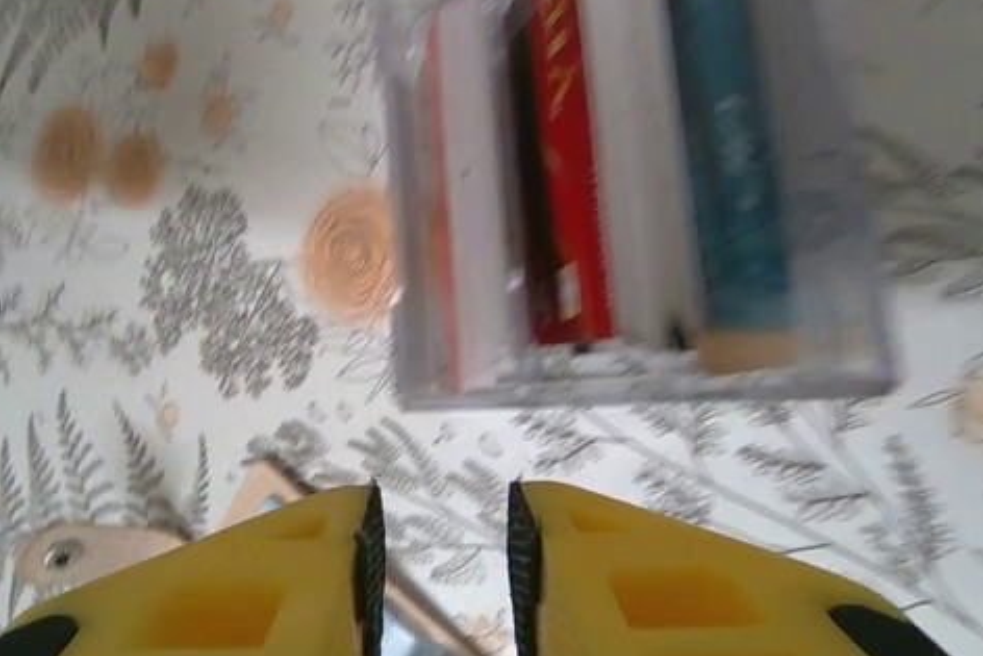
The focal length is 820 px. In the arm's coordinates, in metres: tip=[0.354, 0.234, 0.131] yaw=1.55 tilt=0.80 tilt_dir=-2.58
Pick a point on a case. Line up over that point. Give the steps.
Case: at (632, 211)
Going straight down, the gripper lands at: (684, 441)
Error right in the picture ≈ 0.015 m, ignoring height (the point only appears left of the landing spot because of the viewpoint)
Error up in the picture ≈ 0.040 m
Picture right, in the arm's axes = (cos(yaw), sin(yaw)) = (cos(1.55), sin(1.55)) = (0.021, 1.000)
Picture up, in the arm's axes = (-sin(yaw), cos(yaw)) = (-1.000, 0.021)
Move = error right × picture right + error up × picture up = 0.015 × (0.021, 1.000) + 0.040 × (-1.000, 0.021) = (-0.040, 0.016) m
New position = tip + move = (0.354, 0.234) + (-0.040, 0.016) = (0.314, 0.250) m
Length of the move = √((-0.040)² + 0.016²) = 0.043 m
Lined up to begin with (within 0.02 m)? 0.043 ≥ 0.02, so no
